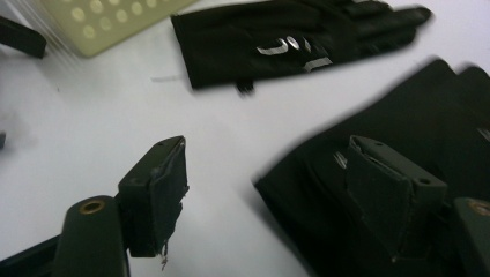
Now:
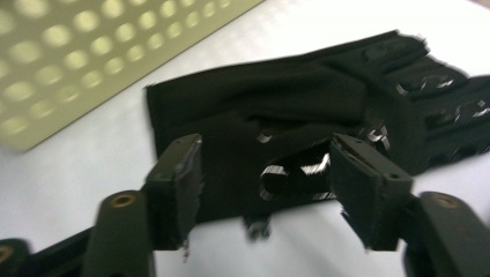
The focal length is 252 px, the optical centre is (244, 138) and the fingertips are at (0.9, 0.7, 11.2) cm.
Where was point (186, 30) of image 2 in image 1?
out of view
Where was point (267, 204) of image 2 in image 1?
[252, 72]
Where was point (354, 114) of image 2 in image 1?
[310, 26]
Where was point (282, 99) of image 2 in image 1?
[264, 21]
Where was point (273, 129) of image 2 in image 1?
[259, 33]
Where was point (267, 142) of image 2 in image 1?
[254, 39]
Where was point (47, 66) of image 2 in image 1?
out of view
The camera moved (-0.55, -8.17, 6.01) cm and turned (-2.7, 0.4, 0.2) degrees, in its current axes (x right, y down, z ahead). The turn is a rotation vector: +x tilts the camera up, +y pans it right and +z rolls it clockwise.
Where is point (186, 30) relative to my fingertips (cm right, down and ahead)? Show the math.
In image 1: out of view, so can't triangulate
Estimated depth ≈ 17.5 cm
Right of the camera = (x - centre x) * depth / focal length = (186 - 244) * 17.5 / 252 = -4.0 cm
Down from the camera = (y - centre y) * depth / focal length = (30 - 138) * 17.5 / 252 = -7.5 cm
Offset = (right, down, depth) - fingertips = (-4.0, -7.5, 17.5) - (0.9, 0.7, 11.2) = (-4.9, -8.2, 6.3) cm
Would closing now pinch that exact spot? no
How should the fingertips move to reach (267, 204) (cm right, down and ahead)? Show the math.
In image 1: (252, 72)
Lens distortion: small
Without the rotation = (252, 72) rotated by (2.7, -0.4, -0.2) degrees = (250, 59)
Shift in y = 59 - 204 = -145 px
Pixels from centre = 59 - 138 = -79 px
Depth = (focal length * move down - pixels from centre * move ahead) / shift = (252 * (-8.17) - (-79) * 6.01) / (-145) = (-2058.84 - (-474.79)) / (-145) = -1584.05 / (-145) = 10.9 cm
Right of the camera = (x - centre x) * depth / focal length = (267 - 244) * 10.9 / 252 = 1.0 cm
Down from the camera = (y - centre y) * depth / focal length = (204 - 138) * 10.9 / 252 = 2.9 cm
Offset = (right, down, depth) - fingertips = (1.0, 2.9, 10.9) - (0.9, 0.7, 11.2) = (0.1, 2.2, -0.3) cm
Would closing now pinch that exact spot? no
